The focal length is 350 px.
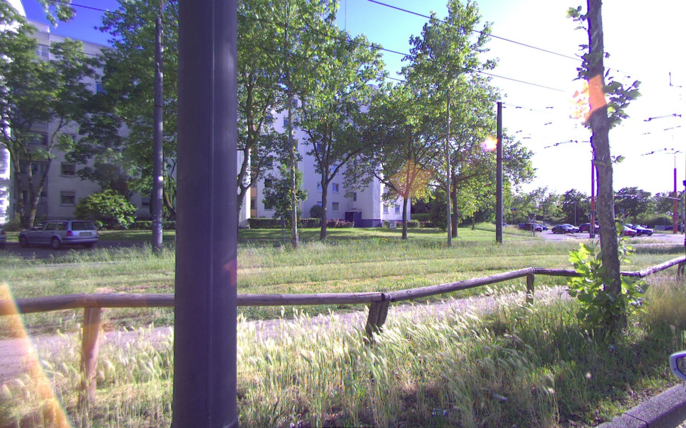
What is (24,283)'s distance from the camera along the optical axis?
701cm

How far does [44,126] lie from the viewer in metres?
34.3

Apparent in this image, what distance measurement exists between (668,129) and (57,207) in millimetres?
47662

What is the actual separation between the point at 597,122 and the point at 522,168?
1163 inches

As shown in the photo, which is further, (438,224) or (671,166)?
(671,166)

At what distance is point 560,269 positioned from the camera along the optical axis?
5.05m

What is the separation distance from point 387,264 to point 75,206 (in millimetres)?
34476

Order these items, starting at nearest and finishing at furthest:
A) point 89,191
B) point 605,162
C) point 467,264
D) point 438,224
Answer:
1. point 605,162
2. point 467,264
3. point 89,191
4. point 438,224

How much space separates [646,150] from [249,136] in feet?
73.1

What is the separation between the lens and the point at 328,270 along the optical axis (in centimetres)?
904

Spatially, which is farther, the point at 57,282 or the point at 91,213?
the point at 91,213

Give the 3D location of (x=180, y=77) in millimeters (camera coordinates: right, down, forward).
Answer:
(-838, -675, 1781)

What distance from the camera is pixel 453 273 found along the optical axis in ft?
29.0

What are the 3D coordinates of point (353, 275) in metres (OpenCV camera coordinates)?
(0.18, 1.36, 8.36)

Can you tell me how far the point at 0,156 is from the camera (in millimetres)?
29179

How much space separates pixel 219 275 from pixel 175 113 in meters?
6.82

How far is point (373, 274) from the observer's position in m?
9.01

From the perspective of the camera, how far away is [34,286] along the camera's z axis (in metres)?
6.39

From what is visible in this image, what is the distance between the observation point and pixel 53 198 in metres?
34.2

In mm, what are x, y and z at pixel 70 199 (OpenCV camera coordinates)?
(-30152, -1809, 38590)

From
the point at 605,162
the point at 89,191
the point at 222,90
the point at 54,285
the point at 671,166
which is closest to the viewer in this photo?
the point at 222,90

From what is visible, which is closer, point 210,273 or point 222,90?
point 222,90

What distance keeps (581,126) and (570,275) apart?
1896 mm
